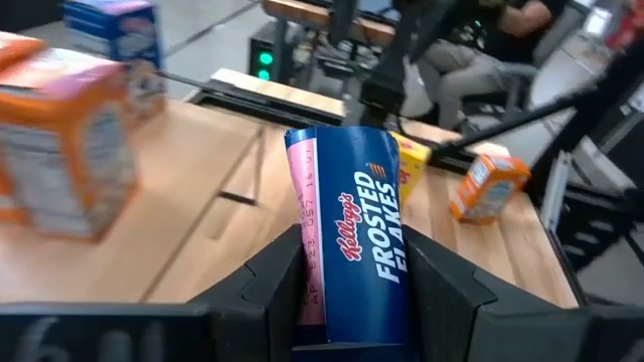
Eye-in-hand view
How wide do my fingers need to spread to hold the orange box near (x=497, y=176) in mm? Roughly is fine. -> about 87 millimetres
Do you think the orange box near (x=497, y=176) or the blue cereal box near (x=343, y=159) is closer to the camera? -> the blue cereal box
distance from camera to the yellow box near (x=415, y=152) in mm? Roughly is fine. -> about 494 millimetres
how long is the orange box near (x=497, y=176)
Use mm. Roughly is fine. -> about 135 millimetres
